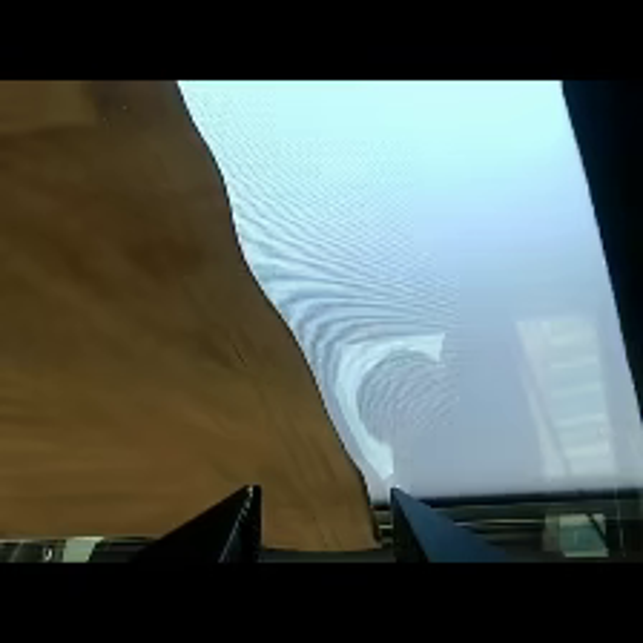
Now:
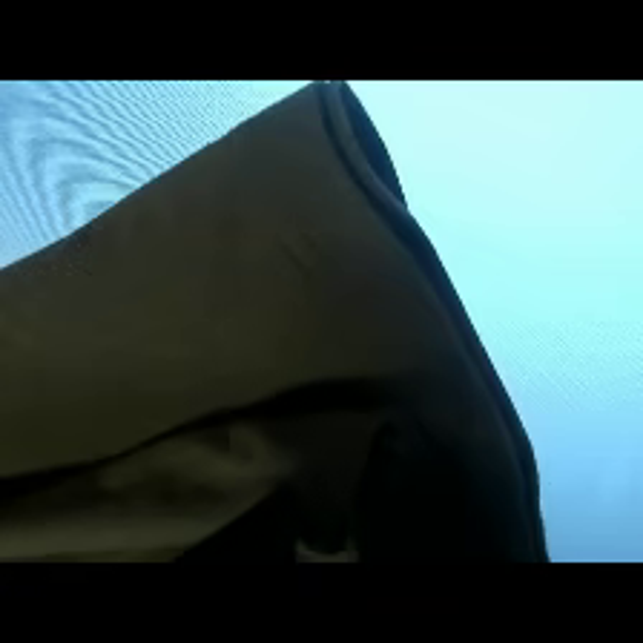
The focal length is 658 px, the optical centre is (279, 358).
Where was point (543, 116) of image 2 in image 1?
out of view
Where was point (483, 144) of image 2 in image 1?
out of view
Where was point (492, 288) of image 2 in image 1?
out of view
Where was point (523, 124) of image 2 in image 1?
out of view
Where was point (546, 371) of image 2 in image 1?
out of view
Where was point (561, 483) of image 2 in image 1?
out of view
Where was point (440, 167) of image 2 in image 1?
out of view
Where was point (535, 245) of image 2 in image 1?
out of view
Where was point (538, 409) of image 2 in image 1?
out of view
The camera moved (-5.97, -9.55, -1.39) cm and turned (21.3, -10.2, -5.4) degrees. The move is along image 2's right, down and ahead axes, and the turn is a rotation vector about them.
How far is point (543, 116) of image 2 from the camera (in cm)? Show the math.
Same point in image 1: out of view, so can't triangulate
Depth ~ 16.3 cm
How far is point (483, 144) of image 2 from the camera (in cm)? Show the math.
Same point in image 1: out of view, so can't triangulate
Depth ~ 17.1 cm
